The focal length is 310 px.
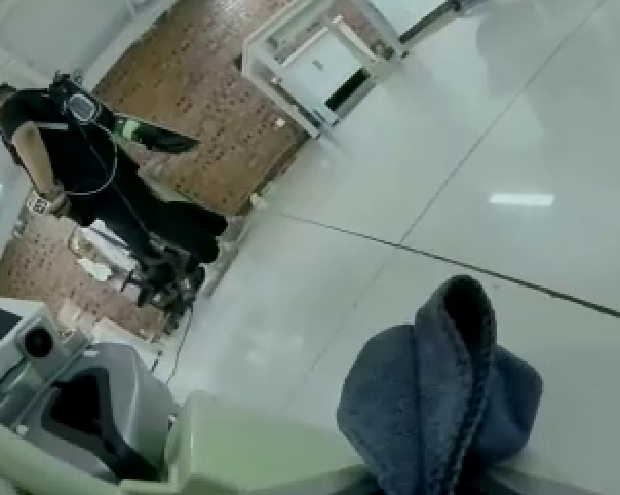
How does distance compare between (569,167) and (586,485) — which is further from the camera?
(569,167)

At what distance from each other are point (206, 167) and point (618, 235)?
163.09 inches

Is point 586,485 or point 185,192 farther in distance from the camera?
point 185,192

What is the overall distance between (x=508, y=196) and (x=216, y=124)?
13.586ft

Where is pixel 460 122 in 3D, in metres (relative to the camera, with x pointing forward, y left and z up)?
(0.365, -0.179, 0.169)

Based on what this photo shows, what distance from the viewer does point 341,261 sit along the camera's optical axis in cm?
38.4

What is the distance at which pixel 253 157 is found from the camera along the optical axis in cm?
397.3

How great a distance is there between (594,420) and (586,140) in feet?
0.635

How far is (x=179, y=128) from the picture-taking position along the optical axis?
3827 mm

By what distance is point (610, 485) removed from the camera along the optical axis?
0.050 metres

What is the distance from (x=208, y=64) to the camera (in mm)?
3798

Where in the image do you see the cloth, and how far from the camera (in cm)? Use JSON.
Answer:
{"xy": [436, 407], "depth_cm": 7.4}

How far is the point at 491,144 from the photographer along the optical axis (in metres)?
0.264

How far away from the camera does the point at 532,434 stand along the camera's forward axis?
0.284 feet

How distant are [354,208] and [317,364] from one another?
26.5cm

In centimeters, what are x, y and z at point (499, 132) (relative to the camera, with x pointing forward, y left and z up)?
(26.7, -17.5, 12.3)

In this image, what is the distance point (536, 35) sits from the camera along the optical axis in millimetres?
380

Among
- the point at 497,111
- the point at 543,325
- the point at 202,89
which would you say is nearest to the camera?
the point at 543,325
